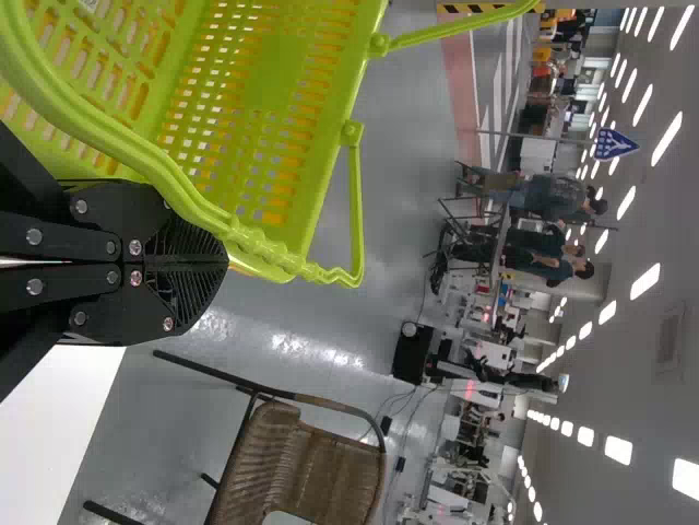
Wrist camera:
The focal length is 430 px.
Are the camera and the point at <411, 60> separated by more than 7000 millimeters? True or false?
False.
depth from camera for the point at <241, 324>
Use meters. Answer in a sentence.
The camera sees the point at <241, 324> at a depth of 1.846 meters.
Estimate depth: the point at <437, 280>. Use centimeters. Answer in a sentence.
The point at <437, 280> sits 528.0 centimeters from the camera.
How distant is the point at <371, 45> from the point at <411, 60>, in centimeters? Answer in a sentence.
The segment joining the point at <411, 60> and the point at <371, 45> has a length of 314.7 centimeters.
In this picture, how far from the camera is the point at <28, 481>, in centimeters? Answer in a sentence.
From the viewpoint of this photo, the point at <28, 481> is 39.2 centimeters away.
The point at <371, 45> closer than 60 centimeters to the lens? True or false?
True.
